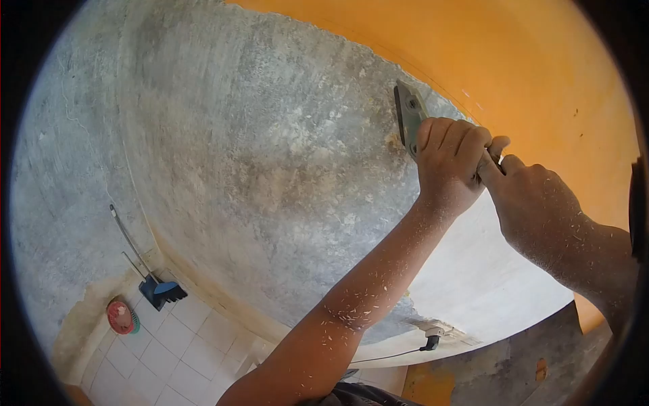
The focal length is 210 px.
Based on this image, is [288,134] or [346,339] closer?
[346,339]

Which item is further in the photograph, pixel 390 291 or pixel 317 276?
pixel 317 276

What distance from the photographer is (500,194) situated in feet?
0.408

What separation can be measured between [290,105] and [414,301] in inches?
19.95

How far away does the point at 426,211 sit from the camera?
22.3 centimetres

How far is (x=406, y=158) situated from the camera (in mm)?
270

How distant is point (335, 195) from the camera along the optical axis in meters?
0.353

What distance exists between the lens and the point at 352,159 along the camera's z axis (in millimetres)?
302

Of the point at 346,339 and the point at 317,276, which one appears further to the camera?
the point at 317,276

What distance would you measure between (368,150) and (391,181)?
0.059 meters

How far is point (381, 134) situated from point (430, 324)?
549 mm

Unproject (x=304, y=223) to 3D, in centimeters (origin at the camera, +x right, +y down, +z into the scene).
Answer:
(-4.8, 2.8, 42.4)

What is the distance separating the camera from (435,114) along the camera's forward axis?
0.218 metres

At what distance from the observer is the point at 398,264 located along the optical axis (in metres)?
0.237

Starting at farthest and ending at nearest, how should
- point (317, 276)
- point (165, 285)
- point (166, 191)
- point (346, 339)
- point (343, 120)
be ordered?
1. point (165, 285)
2. point (166, 191)
3. point (317, 276)
4. point (343, 120)
5. point (346, 339)

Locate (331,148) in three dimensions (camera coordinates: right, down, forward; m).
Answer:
(0.005, -0.091, 0.302)

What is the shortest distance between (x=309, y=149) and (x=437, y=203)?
205 mm

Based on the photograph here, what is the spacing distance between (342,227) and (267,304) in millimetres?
668

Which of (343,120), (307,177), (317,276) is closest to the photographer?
(343,120)

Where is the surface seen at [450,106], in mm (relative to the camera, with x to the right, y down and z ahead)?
(152, -128, 204)

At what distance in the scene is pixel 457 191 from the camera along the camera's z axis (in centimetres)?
17.6

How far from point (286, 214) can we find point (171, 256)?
4.340ft

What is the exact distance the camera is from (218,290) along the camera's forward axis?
1071 millimetres
